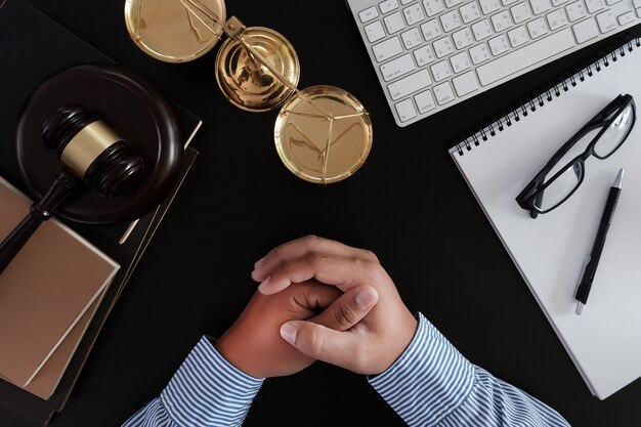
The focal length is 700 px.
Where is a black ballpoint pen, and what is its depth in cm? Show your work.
Position in the image: (598, 244)
Edge pixels: (577, 313), (622, 168)
Size in pixels = sqrt((622 - 577)^2 + (313 - 168)^2) = 152 px
Actual size: about 13.8 cm
Distance from the camera = focal length * actual size / size in pixels = 700 * 13.8 / 152 = 63.6 cm
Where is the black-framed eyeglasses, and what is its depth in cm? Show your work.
Position in the image: (573, 163)
Edge pixels: (526, 209), (633, 99)
Size in pixels = sqrt((633 - 526)^2 + (209 - 99)^2) = 153 px
Actual size: about 13.8 cm
Distance from the camera = focal length * actual size / size in pixels = 700 * 13.8 / 153 = 63.1 cm
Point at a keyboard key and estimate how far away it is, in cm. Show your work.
Position in the image: (525, 56)
Edge pixels: (478, 78), (571, 36)
Size in pixels = sqrt((571 - 478)^2 + (78 - 36)^2) = 102 px
Actual size: about 9.2 cm
Distance from the camera = focal length * actual size / size in pixels = 700 * 9.2 / 102 = 63.1 cm
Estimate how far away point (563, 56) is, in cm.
64.4
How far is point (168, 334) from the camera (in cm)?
66.4
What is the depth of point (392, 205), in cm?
66.0
